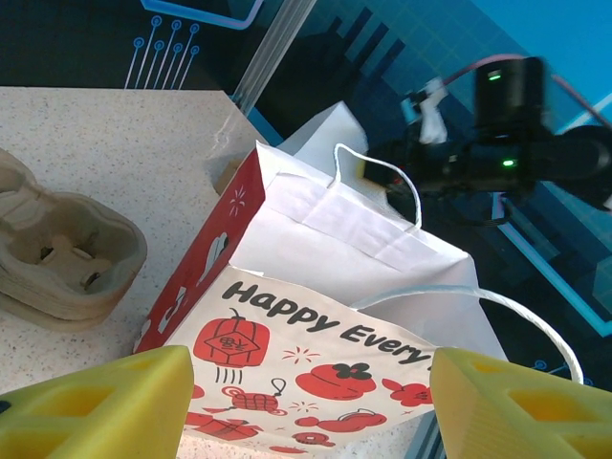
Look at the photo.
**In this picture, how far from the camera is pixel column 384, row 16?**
25.3 in

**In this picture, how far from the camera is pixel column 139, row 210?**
19.2 in

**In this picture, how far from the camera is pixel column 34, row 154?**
17.7 in

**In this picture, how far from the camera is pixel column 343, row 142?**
19.1 in

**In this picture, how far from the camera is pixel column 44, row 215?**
12.5 in

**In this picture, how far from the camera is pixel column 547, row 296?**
24.2 in

